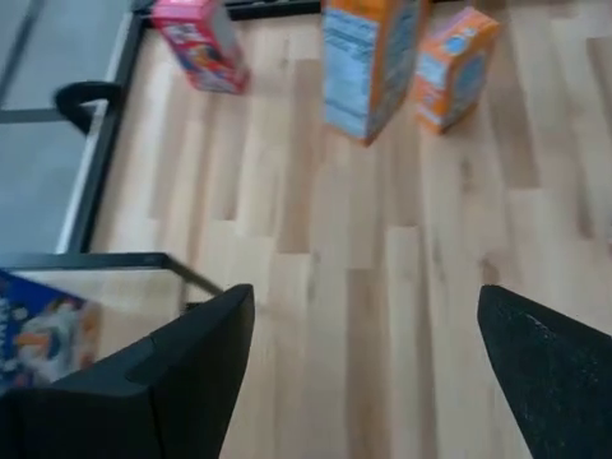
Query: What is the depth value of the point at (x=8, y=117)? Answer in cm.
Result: I'd say 193.5 cm.
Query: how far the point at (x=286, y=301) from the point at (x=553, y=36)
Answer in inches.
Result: About 19.4 in.
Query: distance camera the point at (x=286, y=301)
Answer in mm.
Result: Depth: 458 mm.
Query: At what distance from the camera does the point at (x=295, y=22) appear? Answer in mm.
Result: Its depth is about 619 mm.
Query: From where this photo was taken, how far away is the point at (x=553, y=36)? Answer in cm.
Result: Its depth is about 52.8 cm.
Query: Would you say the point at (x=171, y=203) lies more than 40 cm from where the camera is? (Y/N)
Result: Y.
